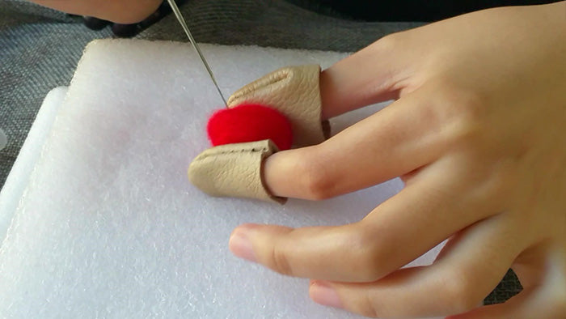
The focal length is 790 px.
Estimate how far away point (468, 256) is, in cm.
25.0
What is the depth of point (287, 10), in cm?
35.4
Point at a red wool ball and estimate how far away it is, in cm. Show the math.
Pixel: (250, 125)
Endpoints: (207, 125), (290, 128)
Apparent span = √((290 − 207)² + (128 − 125)²) = 83 px
Actual span ≈ 2.9 cm
Distance from the camera = focal length × actual span / apparent span = 790 × 2.9 / 83 = 27.6 cm
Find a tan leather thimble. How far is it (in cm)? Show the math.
Pixel: (290, 100)
Endpoints: (257, 79), (329, 125)
Apparent span = √((329 − 257)² + (125 − 79)²) = 85 px
Actual span ≈ 3.0 cm
Distance from the camera = focal length × actual span / apparent span = 790 × 3.0 / 85 = 27.9 cm
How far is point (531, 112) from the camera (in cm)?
26.1
